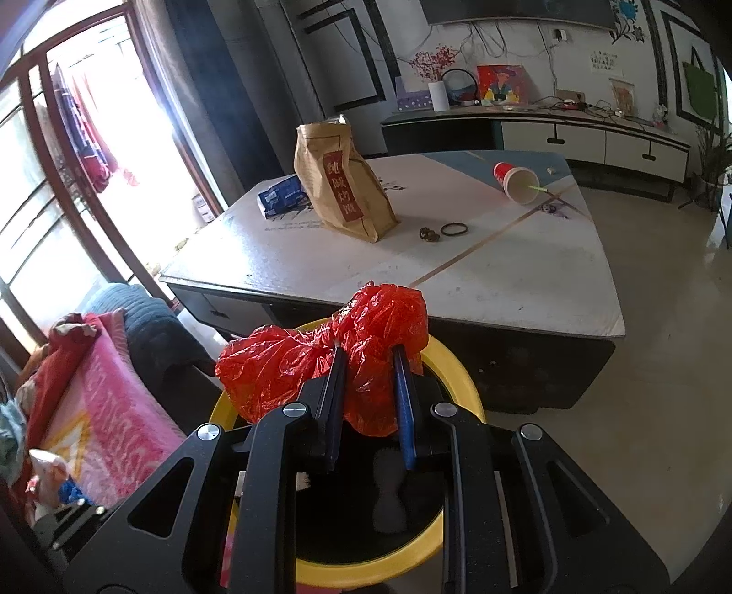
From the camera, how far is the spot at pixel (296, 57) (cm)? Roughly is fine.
138 cm
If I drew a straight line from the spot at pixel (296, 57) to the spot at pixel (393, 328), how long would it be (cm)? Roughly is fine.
210 cm
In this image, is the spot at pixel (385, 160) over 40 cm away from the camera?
yes
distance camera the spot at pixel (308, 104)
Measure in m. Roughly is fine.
1.64 m
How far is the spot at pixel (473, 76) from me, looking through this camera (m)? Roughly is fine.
1.32 m
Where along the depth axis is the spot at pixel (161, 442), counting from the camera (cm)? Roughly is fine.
22 cm
